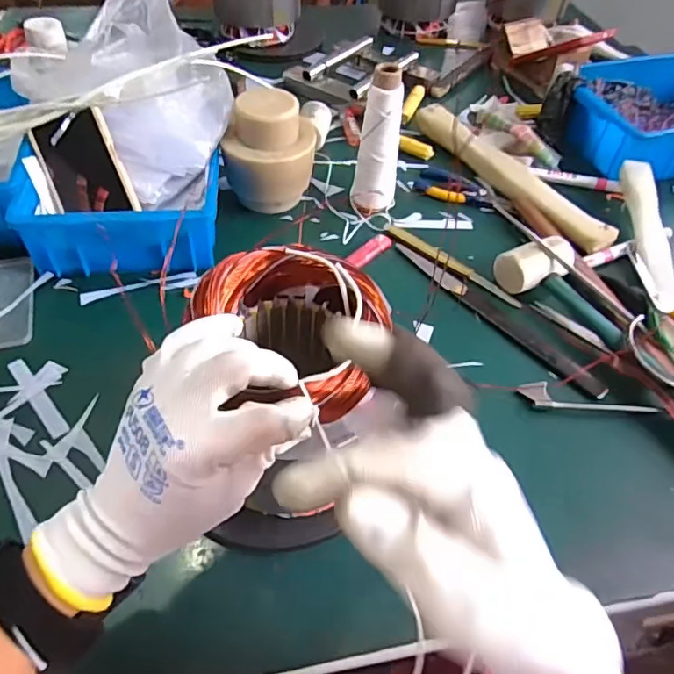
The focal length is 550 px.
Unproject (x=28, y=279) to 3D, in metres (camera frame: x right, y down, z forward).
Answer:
(-0.331, -0.062, 0.580)

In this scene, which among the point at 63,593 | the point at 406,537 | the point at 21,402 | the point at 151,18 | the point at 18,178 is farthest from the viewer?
the point at 151,18

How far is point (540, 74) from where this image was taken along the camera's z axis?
0.92m

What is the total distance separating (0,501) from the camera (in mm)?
431

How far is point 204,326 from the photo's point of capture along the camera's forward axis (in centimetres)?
31.3

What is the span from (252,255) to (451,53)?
0.89 metres

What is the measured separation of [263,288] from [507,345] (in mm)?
302

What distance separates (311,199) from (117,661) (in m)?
0.53

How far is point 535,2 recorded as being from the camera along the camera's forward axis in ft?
3.38

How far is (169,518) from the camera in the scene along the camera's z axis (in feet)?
0.88

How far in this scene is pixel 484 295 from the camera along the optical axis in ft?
2.01

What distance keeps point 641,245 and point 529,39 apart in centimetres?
54.2

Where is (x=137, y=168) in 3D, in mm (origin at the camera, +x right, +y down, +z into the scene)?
(-218, -184, 591)

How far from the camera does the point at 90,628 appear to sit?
29.5 centimetres

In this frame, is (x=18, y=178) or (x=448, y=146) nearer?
(x=18, y=178)

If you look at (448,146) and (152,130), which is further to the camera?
(448,146)

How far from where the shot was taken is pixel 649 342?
0.56m

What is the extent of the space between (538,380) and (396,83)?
0.35 meters

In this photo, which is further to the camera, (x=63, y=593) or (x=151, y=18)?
(x=151, y=18)

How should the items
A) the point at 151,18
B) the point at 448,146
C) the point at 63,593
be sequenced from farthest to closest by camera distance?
1. the point at 448,146
2. the point at 151,18
3. the point at 63,593

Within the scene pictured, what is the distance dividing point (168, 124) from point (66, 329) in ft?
0.81

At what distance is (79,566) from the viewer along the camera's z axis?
0.27 m

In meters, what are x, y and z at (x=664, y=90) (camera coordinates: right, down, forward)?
(0.550, -0.414, 0.920)
